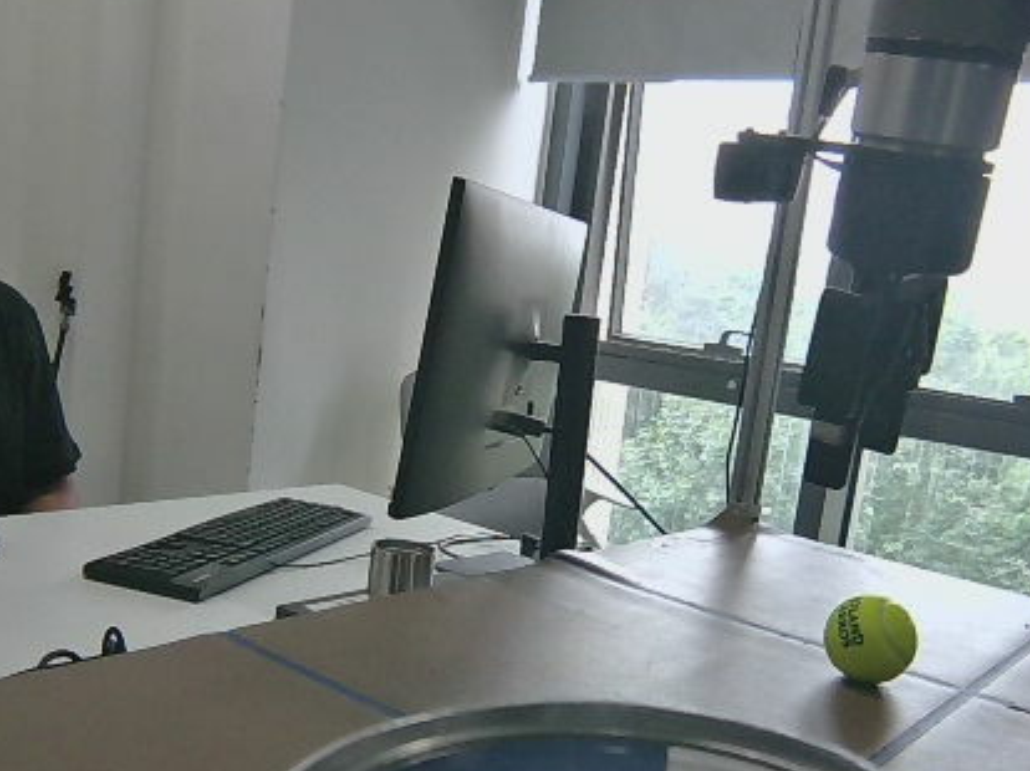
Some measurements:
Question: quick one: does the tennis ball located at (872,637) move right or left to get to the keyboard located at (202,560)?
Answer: left

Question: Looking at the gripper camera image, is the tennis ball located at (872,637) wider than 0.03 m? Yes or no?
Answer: yes

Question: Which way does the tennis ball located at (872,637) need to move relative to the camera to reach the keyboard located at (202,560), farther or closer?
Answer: farther

